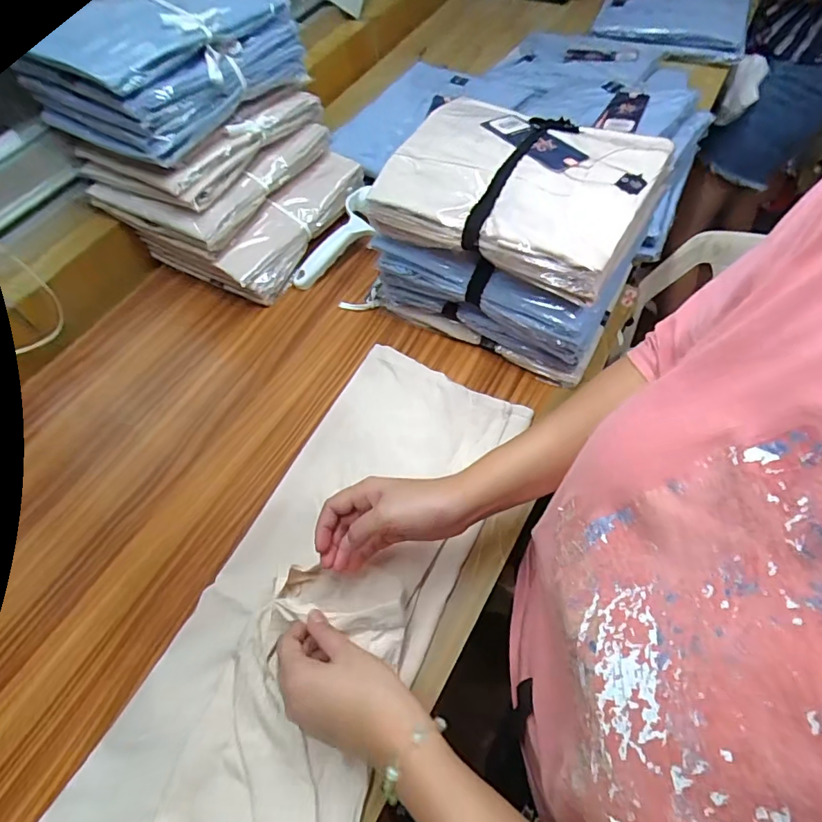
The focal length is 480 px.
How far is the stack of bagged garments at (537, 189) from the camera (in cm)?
49.8
